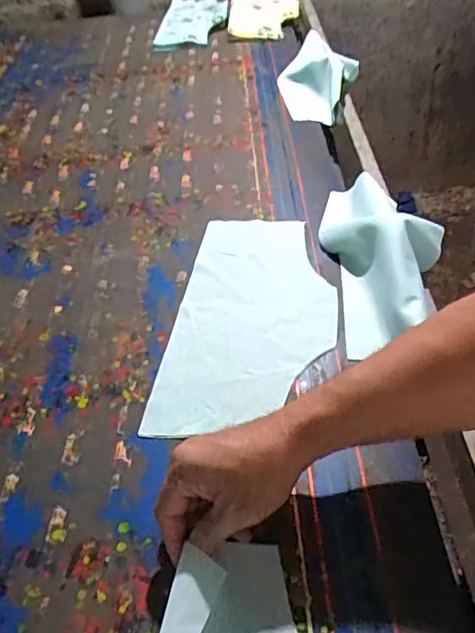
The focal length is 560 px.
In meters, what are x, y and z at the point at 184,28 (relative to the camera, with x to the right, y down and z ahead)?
(-0.120, -0.656, 1.300)

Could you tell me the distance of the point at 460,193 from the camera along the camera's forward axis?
2.201m

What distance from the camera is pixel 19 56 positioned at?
1.285m

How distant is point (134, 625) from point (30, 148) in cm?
81.7

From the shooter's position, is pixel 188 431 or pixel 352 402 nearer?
pixel 352 402

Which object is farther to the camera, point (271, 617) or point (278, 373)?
point (278, 373)

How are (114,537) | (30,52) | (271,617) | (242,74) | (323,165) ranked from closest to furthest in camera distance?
(271,617) < (114,537) < (323,165) < (242,74) < (30,52)

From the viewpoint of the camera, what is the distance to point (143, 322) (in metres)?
0.649

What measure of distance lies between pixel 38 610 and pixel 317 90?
922 mm

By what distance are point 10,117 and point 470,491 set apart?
1031 mm

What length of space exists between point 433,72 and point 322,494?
1846 millimetres

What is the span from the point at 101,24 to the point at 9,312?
3.188ft

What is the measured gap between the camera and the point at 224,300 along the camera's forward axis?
2.146 feet

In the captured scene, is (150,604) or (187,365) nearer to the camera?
(150,604)

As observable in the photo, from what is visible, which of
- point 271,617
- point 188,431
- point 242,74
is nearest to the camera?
point 271,617

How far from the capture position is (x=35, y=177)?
2.991ft

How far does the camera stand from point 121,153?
3.111ft

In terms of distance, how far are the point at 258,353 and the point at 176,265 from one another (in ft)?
0.609

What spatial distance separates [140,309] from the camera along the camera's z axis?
0.663 metres

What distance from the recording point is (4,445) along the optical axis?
54.9 cm

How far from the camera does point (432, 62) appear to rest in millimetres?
1946

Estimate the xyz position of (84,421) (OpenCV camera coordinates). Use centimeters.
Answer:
(-15.3, 10.6, 55.8)

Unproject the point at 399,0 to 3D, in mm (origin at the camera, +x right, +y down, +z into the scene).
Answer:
(556, -1080, 1930)
